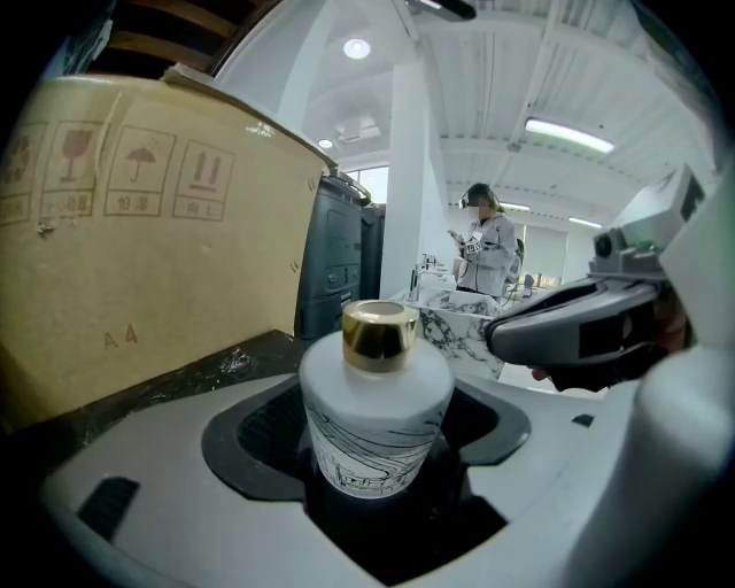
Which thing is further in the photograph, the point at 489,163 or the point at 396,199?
the point at 489,163

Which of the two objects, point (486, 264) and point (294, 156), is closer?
point (294, 156)

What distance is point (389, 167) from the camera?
1021 mm

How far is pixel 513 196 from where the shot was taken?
322.6 cm

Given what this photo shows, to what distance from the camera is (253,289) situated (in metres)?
0.19

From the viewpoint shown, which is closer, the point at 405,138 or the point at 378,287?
the point at 405,138

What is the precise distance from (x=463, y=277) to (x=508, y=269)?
35.3cm

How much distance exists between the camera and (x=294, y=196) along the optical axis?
0.20m

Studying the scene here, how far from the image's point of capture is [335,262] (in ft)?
2.70

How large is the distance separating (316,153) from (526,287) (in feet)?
22.66

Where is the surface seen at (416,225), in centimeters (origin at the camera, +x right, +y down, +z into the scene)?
(29.0, -42.1, 103.7)

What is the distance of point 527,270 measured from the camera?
4.69 meters

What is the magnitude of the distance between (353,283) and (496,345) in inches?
36.54

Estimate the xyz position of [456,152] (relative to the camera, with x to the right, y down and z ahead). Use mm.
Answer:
(1345, -2194, 2111)

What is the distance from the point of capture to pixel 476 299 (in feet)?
2.81

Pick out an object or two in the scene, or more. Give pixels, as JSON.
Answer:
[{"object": "tall brown cardboard box", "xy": [151, 265]}]

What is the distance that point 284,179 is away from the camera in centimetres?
17.8

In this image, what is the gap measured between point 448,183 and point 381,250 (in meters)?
3.90
